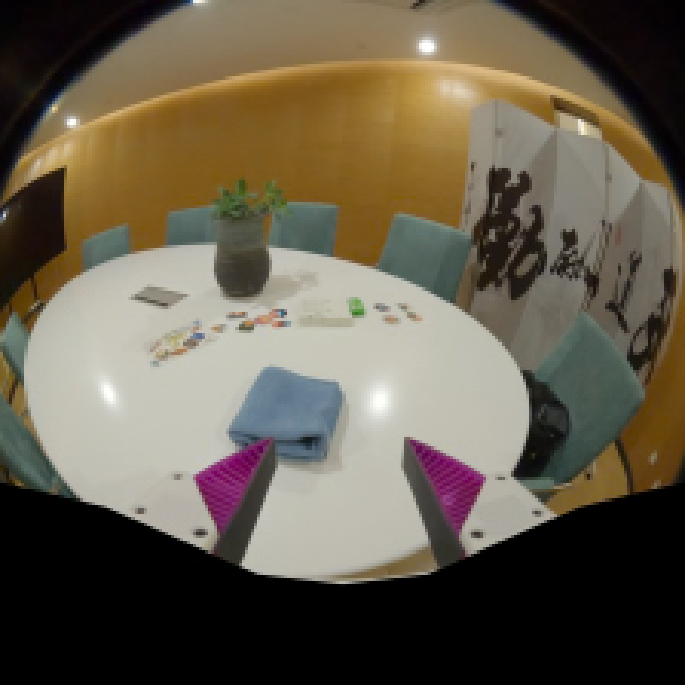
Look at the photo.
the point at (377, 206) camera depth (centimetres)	254.6
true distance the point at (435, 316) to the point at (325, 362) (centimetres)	44.4
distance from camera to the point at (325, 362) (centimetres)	62.8
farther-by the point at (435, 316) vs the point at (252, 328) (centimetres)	14.2
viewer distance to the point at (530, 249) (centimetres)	122.1
